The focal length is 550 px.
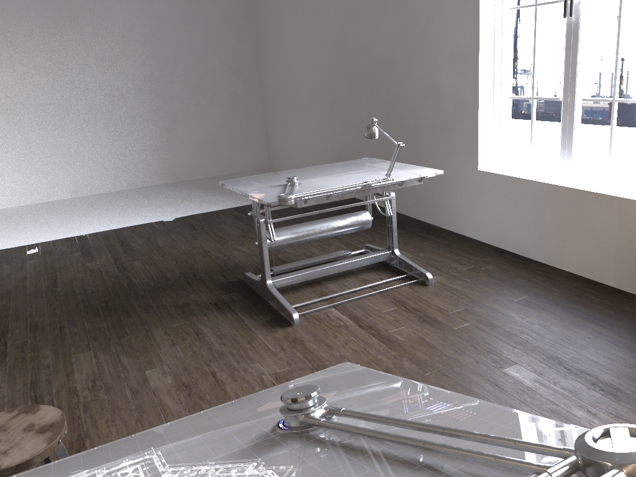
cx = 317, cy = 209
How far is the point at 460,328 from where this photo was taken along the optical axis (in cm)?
316

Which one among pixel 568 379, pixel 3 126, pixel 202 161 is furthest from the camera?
pixel 202 161

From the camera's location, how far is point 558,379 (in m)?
2.62

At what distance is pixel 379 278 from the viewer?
3.96 m

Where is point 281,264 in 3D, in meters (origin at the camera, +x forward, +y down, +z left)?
(4.38, 0.43, 0.29)

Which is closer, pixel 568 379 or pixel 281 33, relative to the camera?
pixel 568 379

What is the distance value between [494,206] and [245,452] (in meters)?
3.64

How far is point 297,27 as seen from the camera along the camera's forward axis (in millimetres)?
6893

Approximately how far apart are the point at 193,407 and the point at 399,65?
3701 millimetres

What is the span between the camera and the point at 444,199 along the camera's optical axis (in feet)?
16.2

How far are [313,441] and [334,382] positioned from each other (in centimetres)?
39

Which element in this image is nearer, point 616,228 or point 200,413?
point 200,413

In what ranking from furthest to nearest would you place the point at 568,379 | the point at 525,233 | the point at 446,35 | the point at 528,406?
the point at 446,35, the point at 525,233, the point at 568,379, the point at 528,406

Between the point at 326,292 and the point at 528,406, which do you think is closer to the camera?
the point at 528,406

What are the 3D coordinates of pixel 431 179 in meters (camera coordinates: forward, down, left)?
(5.04, -0.27, -1.04)

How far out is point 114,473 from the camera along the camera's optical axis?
1.18 meters

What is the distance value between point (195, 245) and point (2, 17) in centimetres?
406

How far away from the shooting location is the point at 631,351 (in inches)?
111

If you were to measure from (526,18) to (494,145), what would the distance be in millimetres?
4775

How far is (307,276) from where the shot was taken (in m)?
3.80

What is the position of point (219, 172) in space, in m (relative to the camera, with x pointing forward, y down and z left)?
(8.22, -0.56, 1.47)

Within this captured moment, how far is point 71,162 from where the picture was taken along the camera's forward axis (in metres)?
7.25

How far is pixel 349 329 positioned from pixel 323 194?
2.66 ft
